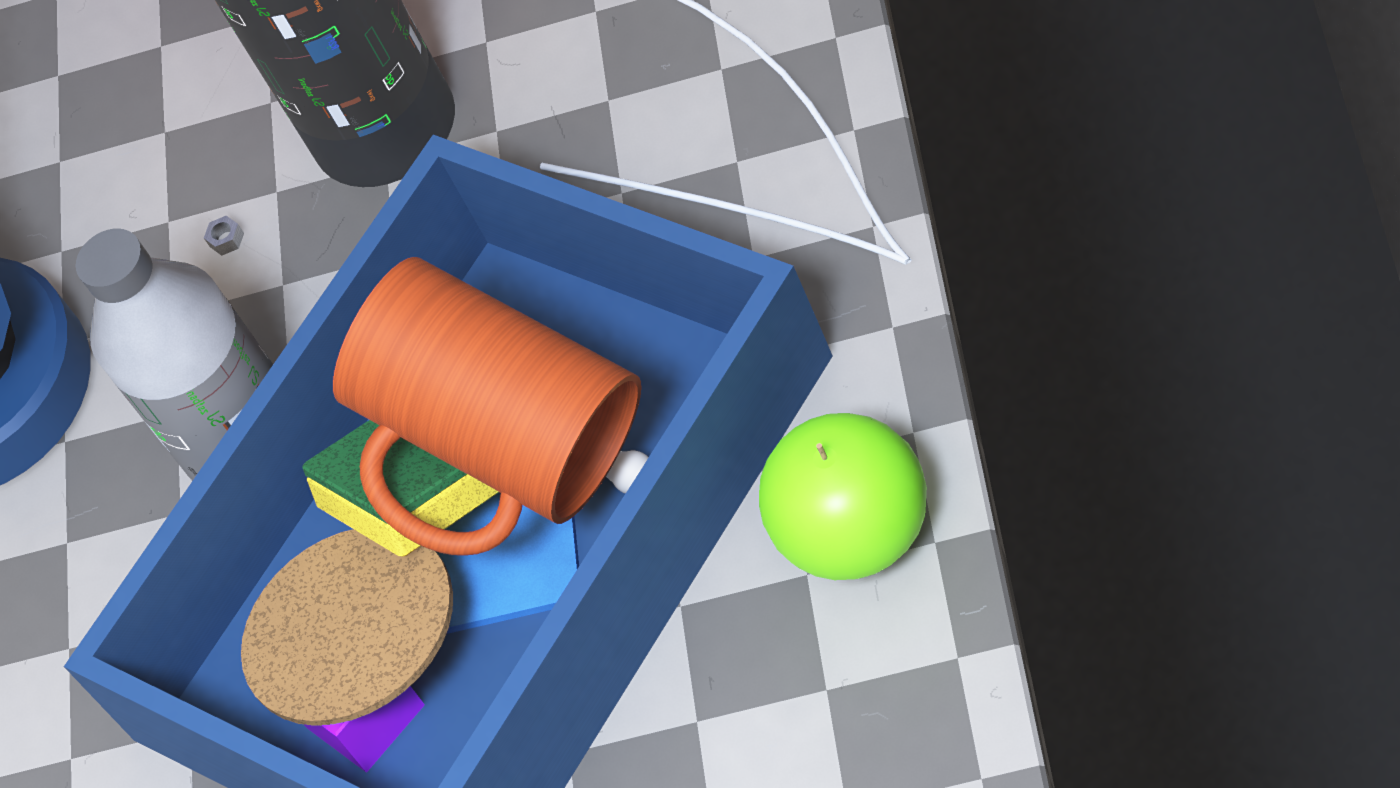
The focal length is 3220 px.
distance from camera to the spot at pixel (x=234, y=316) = 1.44 m
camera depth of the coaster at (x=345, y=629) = 1.40 m
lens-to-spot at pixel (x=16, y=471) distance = 1.54 m
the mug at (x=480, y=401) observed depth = 1.35 m
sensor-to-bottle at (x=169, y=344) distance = 1.40 m
